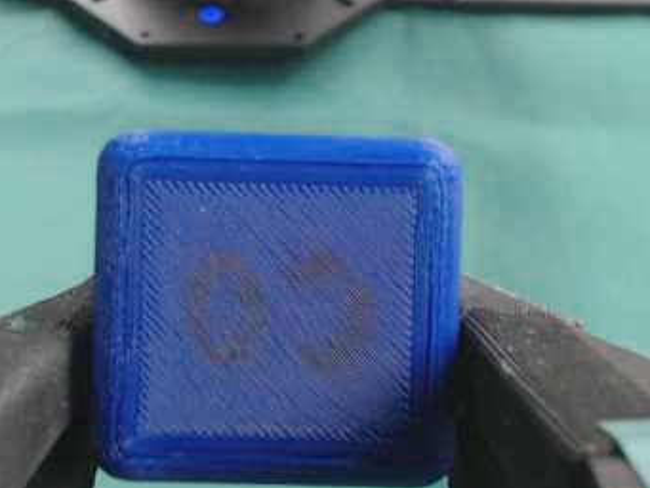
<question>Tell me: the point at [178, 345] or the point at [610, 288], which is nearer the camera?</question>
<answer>The point at [178, 345]</answer>
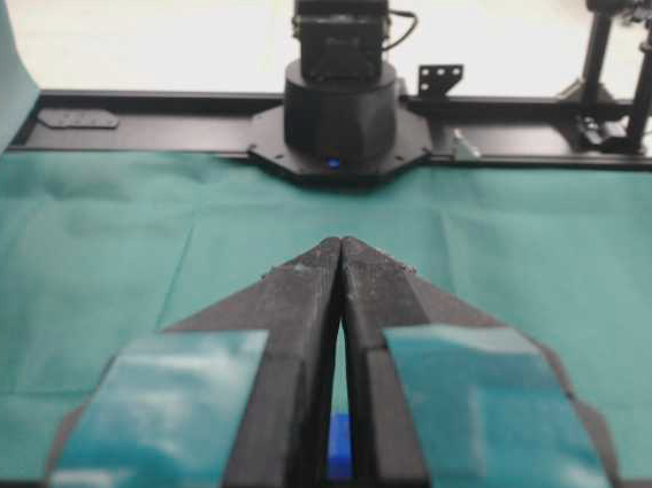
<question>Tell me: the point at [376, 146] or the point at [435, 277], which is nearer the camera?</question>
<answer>The point at [435, 277]</answer>
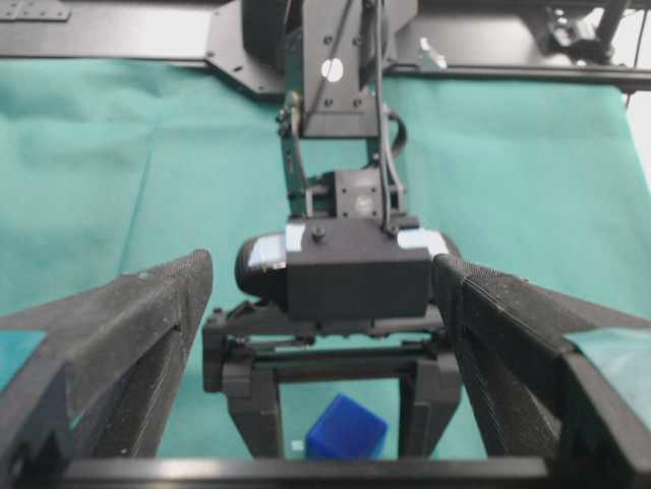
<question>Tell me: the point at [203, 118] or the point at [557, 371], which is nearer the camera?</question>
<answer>The point at [557, 371]</answer>
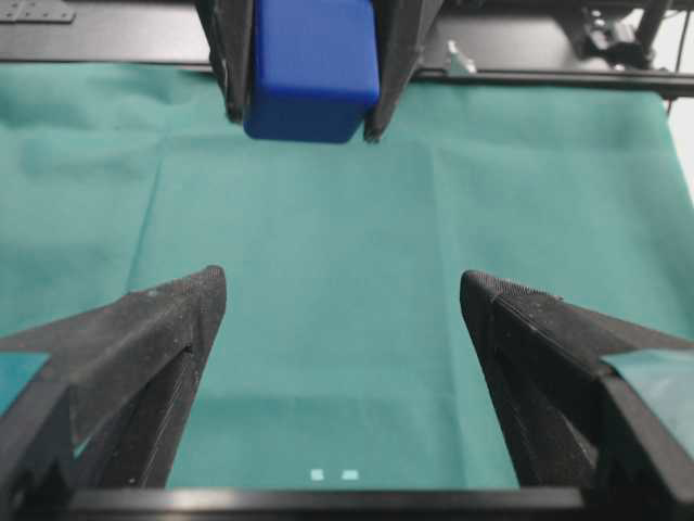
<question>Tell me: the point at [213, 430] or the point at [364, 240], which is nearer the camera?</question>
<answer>The point at [213, 430]</answer>
